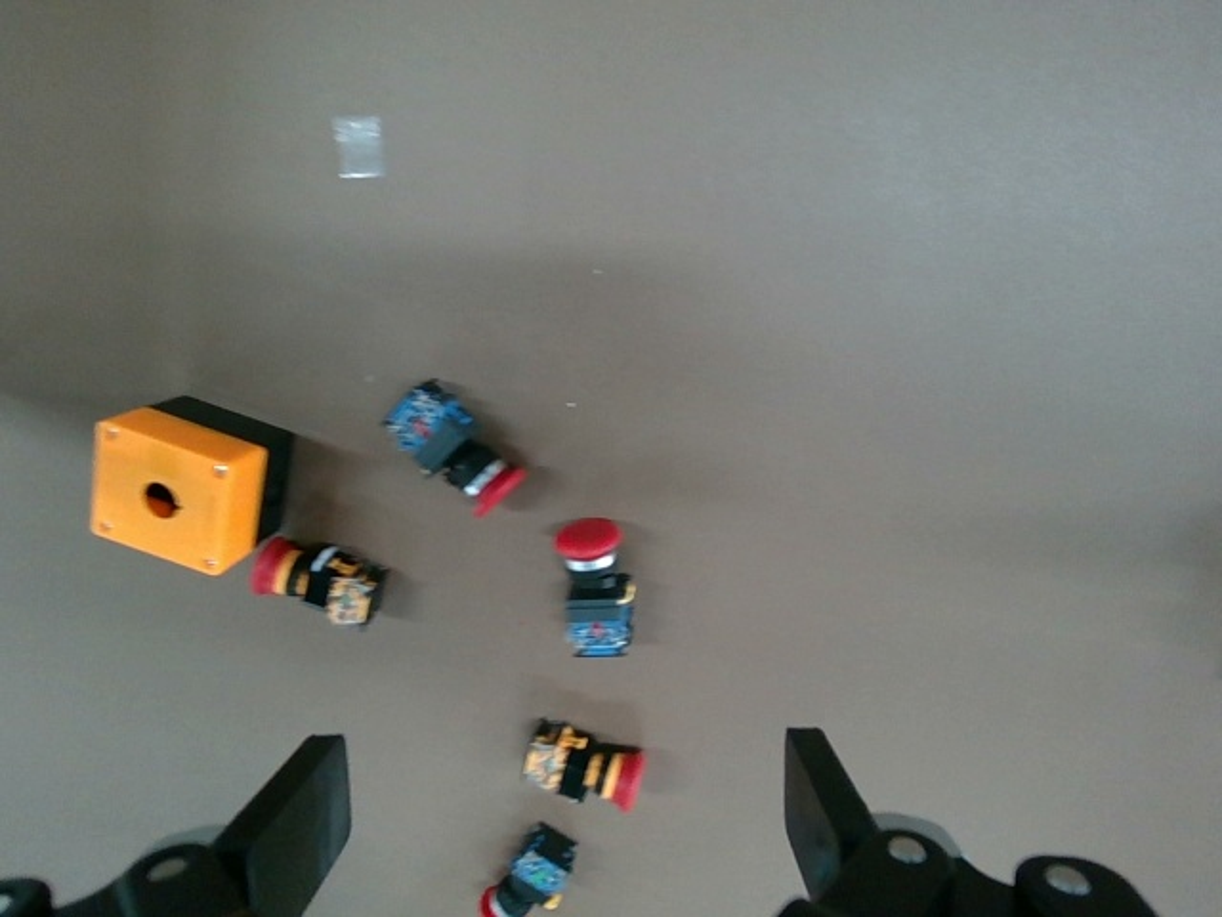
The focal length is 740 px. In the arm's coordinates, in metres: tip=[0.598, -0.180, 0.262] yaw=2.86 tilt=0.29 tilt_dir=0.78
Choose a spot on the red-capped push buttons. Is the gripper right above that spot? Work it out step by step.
Red-capped push buttons: at (596, 589)
Where the gripper would land: (666, 416)
Offset right in the image ≈ -0.039 m
Offset up in the image ≈ -0.099 m
Image right, in the arm's axes = (cos(yaw), sin(yaw)) = (cos(2.86), sin(2.86)) = (-0.961, 0.278)
Image up, in the arm's axes = (-sin(yaw), cos(yaw)) = (-0.278, -0.961)
Move = offset right × image right + offset up × image up = -0.039 × (-0.961, 0.278) + (-0.099) × (-0.278, -0.961) = (0.065, 0.084) m
Target = tip + move = (0.598, -0.180) + (0.065, 0.084) = (0.663, -0.096) m
Length of the move = √(0.065² + 0.084²) = 0.106 m
Lined up (within 0.02 m)? 0.106 ≥ 0.02, so no
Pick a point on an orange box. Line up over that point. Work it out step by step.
Orange box: at (172, 488)
Where the gripper would land: (666, 416)
Offset right in the image ≈ -0.266 m
Offset up in the image ≈ -0.027 m
Image right, in the arm's axes = (cos(yaw), sin(yaw)) = (cos(2.86), sin(2.86)) = (-0.961, 0.278)
Image up, in the arm's axes = (-sin(yaw), cos(yaw)) = (-0.278, -0.961)
Move = offset right × image right + offset up × image up = -0.266 × (-0.961, 0.278) + (-0.027) × (-0.278, -0.961) = (0.263, -0.048) m
Target = tip + move = (0.598, -0.180) + (0.263, -0.048) = (0.861, -0.228) m
Length of the move = √(0.263² + (-0.048)²) = 0.267 m
Lined up already (within 0.02 m)? 0.267 ≥ 0.02, so no
